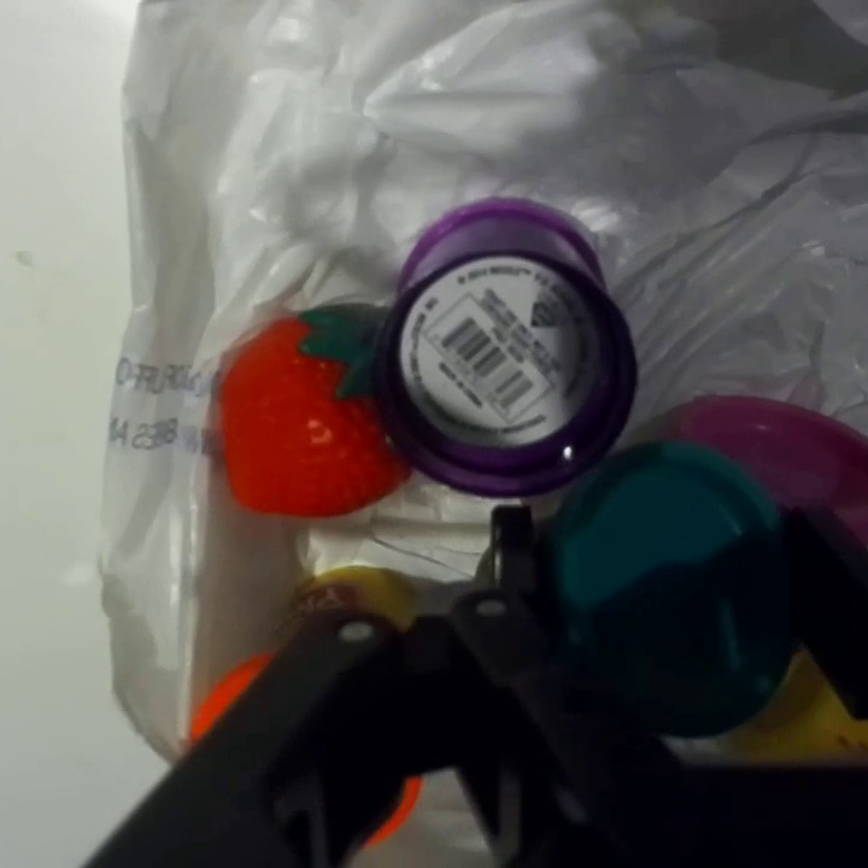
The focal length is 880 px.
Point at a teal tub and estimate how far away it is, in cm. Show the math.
Position in the image: (675, 567)
Edges: (650, 442), (686, 737)
Span in pixels = sqrt((686 - 650)^2 + (737 - 442)^2) = 297 px
True span ≈ 5.1 cm
Depth = focal length * true span / span in pixels = 880 * 5.1 / 297 = 15.1 cm
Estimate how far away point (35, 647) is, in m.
0.260
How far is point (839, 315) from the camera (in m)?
0.204
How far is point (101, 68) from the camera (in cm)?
19.6
